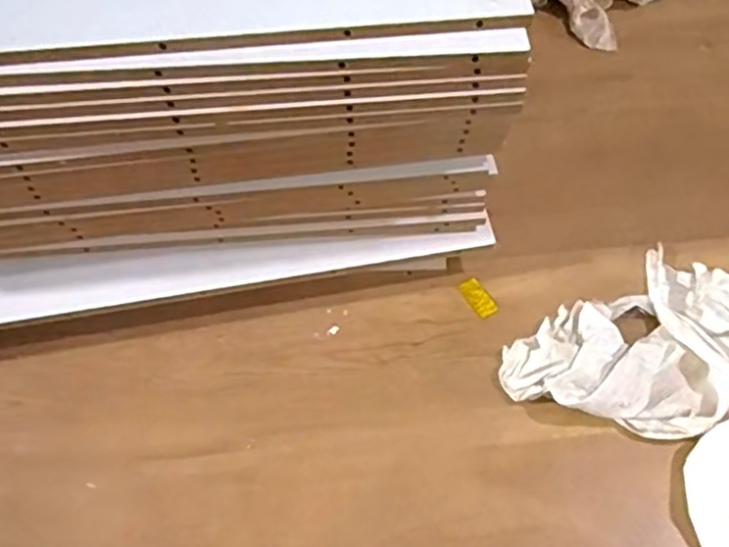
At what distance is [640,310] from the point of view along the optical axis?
69.0 centimetres

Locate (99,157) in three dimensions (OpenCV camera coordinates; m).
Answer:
(-0.206, -0.091, 0.545)

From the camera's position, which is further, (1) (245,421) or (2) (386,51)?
(1) (245,421)

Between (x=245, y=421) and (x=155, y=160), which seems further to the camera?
(x=245, y=421)

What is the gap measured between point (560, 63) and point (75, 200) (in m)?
0.634

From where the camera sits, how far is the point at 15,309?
685mm

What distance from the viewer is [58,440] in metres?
0.673

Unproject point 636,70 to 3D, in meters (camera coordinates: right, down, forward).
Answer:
(0.366, -0.274, 0.893)

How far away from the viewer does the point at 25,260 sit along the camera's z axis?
67.5 cm

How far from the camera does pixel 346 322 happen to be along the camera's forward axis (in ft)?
2.353

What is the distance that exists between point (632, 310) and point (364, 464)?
313mm

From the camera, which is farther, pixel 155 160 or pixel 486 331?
pixel 486 331

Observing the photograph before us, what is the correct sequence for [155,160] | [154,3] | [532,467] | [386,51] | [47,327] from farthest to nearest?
[154,3] > [47,327] > [532,467] > [155,160] > [386,51]

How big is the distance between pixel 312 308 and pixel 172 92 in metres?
0.289

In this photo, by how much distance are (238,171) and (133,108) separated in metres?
0.105

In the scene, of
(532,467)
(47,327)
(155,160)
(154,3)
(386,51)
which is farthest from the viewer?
(154,3)

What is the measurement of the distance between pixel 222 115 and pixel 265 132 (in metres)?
0.035

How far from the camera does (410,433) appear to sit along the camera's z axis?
2.154 feet

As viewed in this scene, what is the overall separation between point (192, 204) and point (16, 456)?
29.6 cm

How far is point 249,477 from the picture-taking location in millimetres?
646

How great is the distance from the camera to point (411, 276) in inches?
28.83

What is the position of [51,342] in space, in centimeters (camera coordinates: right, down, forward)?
(-31.1, 6.9, 70.4)

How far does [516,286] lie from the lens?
729 mm
